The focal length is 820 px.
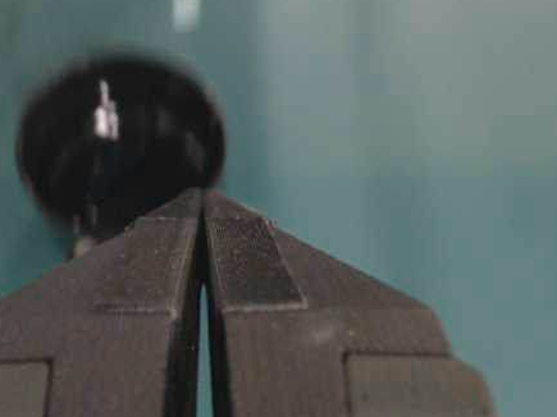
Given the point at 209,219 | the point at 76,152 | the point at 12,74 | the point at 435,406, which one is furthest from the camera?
the point at 12,74

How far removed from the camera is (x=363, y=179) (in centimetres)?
34.4

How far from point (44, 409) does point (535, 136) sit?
306mm

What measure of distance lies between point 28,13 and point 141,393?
12.27 inches

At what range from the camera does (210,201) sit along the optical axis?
0.15 meters

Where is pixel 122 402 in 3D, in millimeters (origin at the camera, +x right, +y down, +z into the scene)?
(-17, 21, 88)

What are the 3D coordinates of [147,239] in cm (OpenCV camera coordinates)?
(-2.0, 0.5, 12.7)

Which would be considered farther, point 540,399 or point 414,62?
point 414,62

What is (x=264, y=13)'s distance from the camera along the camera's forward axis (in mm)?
371

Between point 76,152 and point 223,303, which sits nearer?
point 223,303

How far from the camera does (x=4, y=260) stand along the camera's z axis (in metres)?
0.32

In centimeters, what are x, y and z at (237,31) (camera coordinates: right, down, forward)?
(-1.8, -8.0, 36.6)

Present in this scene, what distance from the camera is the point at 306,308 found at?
0.10 m

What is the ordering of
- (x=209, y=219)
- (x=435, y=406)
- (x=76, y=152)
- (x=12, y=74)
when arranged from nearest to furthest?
(x=435, y=406) → (x=209, y=219) → (x=76, y=152) → (x=12, y=74)

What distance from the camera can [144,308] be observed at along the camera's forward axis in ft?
0.33

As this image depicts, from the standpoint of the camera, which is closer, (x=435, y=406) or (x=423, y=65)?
(x=435, y=406)

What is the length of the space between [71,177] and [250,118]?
83 millimetres

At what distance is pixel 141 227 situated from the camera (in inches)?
5.31

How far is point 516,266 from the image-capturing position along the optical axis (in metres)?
0.34

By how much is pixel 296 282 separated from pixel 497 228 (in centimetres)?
24.7

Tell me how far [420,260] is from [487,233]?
30 mm

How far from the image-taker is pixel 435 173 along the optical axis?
34.7 centimetres
